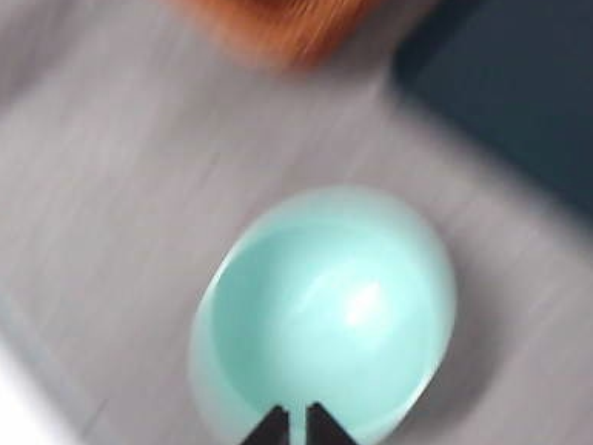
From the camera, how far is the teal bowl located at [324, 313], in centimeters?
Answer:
Around 38.6 centimeters
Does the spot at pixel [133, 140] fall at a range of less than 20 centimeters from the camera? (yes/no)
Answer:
No
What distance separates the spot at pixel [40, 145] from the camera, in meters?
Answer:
Around 0.491 meters
